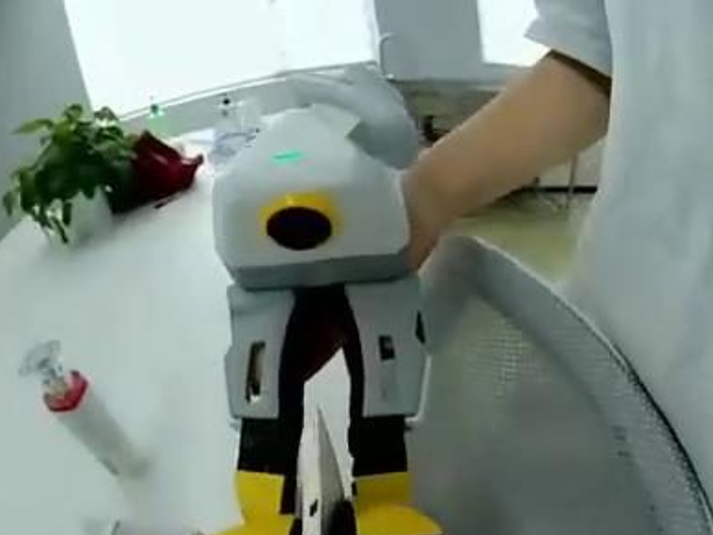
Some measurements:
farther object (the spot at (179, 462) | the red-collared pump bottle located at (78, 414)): The spot at (179, 462)
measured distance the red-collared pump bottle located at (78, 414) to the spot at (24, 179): 79.1 centimetres
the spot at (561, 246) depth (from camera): 211.7 centimetres
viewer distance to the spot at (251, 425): 14.2 centimetres
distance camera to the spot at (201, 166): 114.8 centimetres
